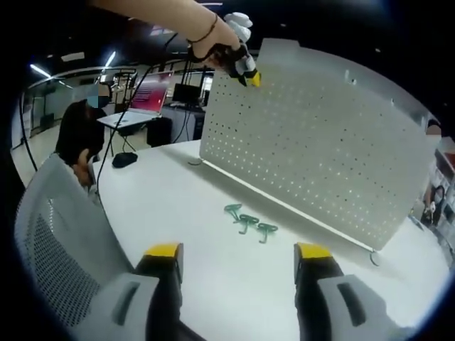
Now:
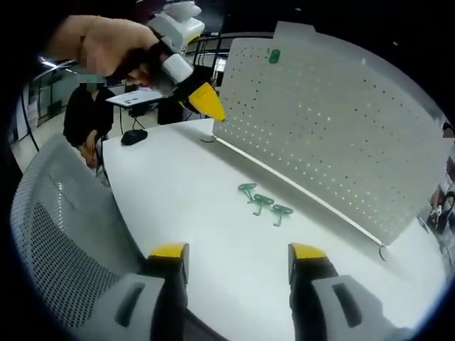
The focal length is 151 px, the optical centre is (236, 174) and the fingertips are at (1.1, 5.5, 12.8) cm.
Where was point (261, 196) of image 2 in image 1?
[246, 216]
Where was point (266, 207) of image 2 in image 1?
[252, 225]
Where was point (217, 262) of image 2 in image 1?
[206, 277]
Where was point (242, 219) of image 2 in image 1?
[228, 238]
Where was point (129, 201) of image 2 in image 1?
[121, 221]
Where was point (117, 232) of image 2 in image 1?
[111, 250]
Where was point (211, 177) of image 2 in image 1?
[198, 200]
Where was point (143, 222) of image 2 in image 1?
[135, 241]
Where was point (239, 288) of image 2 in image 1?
[228, 300]
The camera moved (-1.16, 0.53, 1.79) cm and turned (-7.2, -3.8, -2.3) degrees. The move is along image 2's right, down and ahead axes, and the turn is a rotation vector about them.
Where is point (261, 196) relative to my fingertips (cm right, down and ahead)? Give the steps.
In image 1: (246, 216)
Lens distortion: small
Corrected for the turn = (246, 216) rotated by (7.2, 3.8, 2.3) degrees = (254, 197)
Disparity in x = 254 − 261 = -7 px, too small to triangulate
Depth by eye ≈ 32.5 cm
Right of the camera = (x − centre x) × depth ÷ focal length = (261 − 236) × 32.5 ÷ 151 = 5.4 cm
Down from the camera = (y − centre y) × depth ÷ focal length = (196 − 174) × 32.5 ÷ 151 = 4.7 cm
From the fingertips = (right, down, depth) − fingertips = (5.4, 4.7, 32.5) − (1.1, 5.5, 12.8) = (4.3, -0.8, 19.7) cm
Would closing now pinch that exact spot? no
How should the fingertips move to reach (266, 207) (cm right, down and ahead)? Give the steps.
In image 1: (252, 225)
Lens distortion: small
Corrected for the turn = (252, 225) rotated by (7.2, 3.8, 2.3) degrees = (260, 206)
Disparity in x = 260 − 266 = -6 px, too small to triangulate
Depth by eye ≈ 31.0 cm
Right of the camera ≈ 6.4 cm
Down from the camera ≈ 6.9 cm
From the fingertips = (right, down, depth) − fingertips = (6.4, 6.9, 31.0) − (1.1, 5.5, 12.8) = (5.3, 1.4, 18.2) cm
Would closing now pinch that exact spot? no
